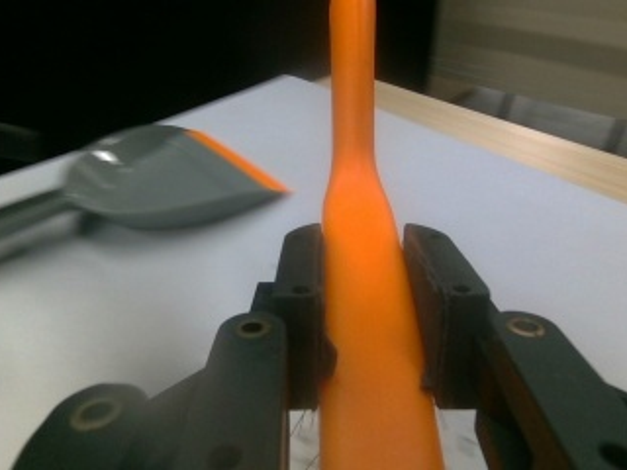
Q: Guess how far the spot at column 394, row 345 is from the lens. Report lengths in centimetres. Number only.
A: 8
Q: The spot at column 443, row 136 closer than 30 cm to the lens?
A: No.
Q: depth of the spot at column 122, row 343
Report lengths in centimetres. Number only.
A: 26
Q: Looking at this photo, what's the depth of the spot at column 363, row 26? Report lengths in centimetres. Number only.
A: 12
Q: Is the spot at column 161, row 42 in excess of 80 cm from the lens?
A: No.
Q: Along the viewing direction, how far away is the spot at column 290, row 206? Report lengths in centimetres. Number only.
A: 35
